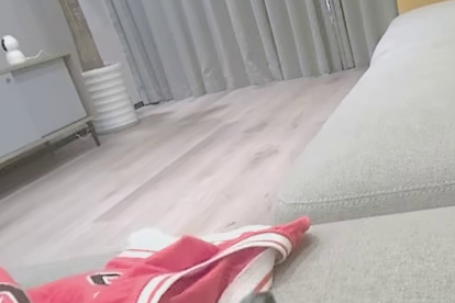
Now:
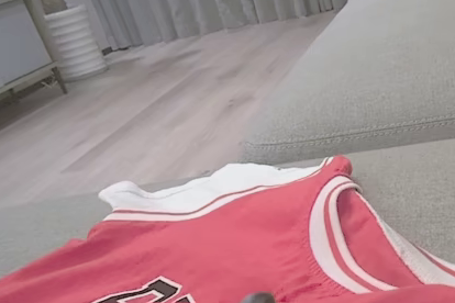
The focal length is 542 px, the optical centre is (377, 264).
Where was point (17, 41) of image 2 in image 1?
[55, 96]
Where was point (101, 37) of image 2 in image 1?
[134, 93]
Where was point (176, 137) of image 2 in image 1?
[204, 189]
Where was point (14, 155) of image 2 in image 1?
[48, 204]
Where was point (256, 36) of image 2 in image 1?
[281, 92]
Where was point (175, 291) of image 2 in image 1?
out of view
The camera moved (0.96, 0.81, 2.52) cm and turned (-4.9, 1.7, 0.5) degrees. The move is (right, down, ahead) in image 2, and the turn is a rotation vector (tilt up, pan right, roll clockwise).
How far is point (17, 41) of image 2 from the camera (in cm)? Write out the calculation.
Match in image 1: (55, 96)
Lens distortion: too large to triangulate
Estimated depth ≈ 248.2 cm
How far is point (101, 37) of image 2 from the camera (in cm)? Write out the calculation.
Match in image 1: (134, 93)
Lens distortion: small
Without the rotation = (134, 93) rotated by (4.9, -1.7, -0.5) degrees = (105, 40)
Disparity in x = 105 - 101 = 4 px, too small to triangulate
Estimated depth ≈ 369.3 cm
